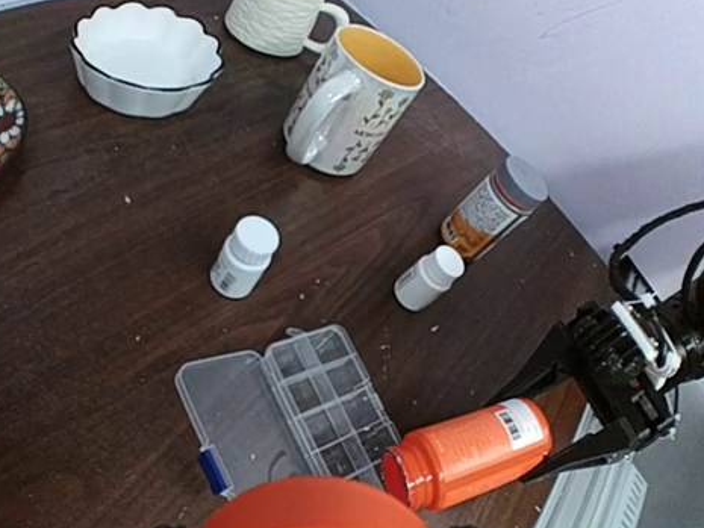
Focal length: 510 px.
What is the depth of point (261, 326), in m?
0.360
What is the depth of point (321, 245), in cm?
42.4
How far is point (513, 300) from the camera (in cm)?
50.4
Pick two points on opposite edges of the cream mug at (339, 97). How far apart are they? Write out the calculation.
Real size ≈ 8.3 cm
Endpoints: (309, 77), (389, 130)
Apparent size = √((389 − 309)² + (130 − 77)²) = 96 px
